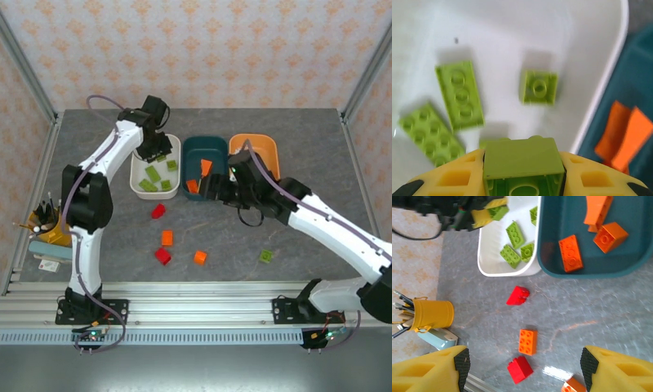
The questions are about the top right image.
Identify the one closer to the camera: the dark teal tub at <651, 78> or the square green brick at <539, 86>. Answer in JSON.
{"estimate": "square green brick"}

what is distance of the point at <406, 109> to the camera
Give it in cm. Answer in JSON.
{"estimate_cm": 17.1}

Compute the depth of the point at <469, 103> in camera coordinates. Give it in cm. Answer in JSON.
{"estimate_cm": 17.3}

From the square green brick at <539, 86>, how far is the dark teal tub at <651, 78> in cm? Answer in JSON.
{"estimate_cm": 15.2}

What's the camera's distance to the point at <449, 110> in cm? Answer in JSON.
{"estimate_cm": 17.1}

